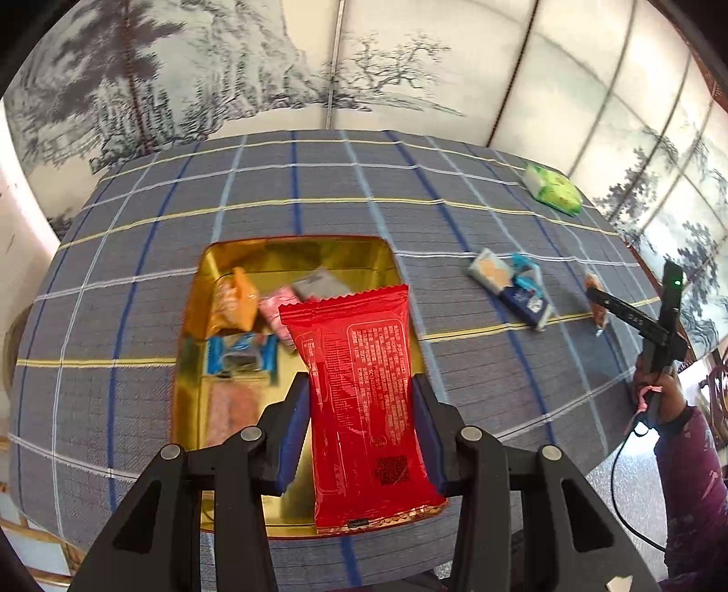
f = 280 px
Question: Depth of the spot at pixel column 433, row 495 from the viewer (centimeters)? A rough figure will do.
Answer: Roughly 10 cm from the viewpoint.

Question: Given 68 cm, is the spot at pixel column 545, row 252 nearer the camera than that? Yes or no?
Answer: yes

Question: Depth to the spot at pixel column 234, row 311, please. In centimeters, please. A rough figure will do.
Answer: Its depth is about 21 cm.

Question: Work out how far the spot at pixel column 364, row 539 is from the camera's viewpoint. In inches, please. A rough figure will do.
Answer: That's 6 in.

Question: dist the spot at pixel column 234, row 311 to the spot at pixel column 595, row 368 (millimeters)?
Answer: I get 428 mm.

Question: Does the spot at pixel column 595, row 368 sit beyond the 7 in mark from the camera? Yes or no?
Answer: yes

